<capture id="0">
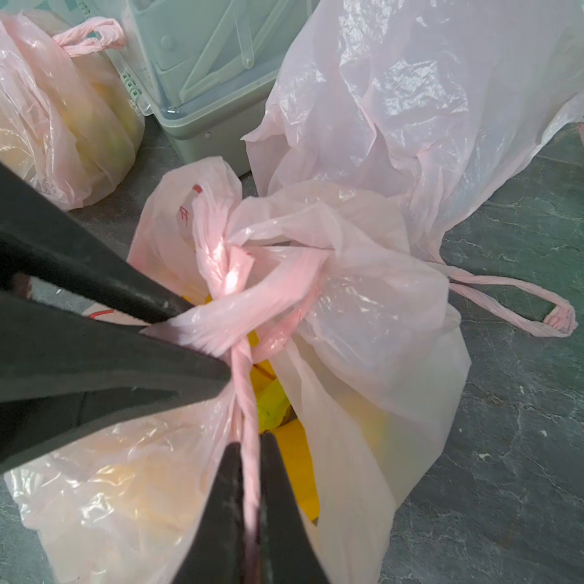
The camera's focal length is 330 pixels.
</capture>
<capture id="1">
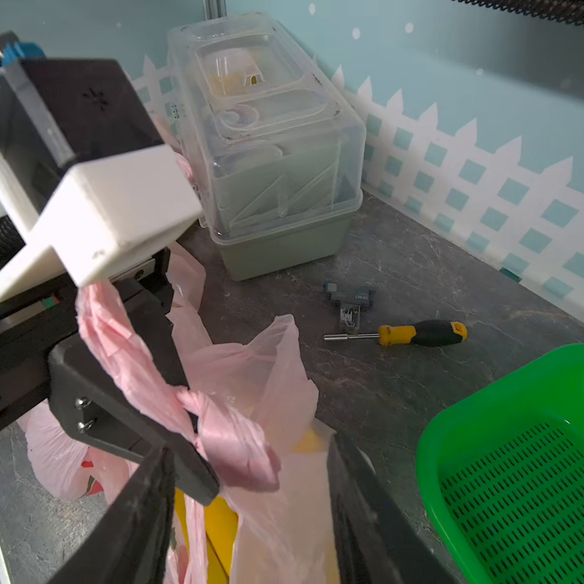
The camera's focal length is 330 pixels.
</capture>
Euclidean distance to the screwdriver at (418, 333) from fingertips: 41.0 cm
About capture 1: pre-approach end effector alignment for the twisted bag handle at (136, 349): 3.9 cm to the left / 1.9 cm up
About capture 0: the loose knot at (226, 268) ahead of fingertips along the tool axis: 4.0 cm
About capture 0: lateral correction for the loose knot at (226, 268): 0.8 cm to the left
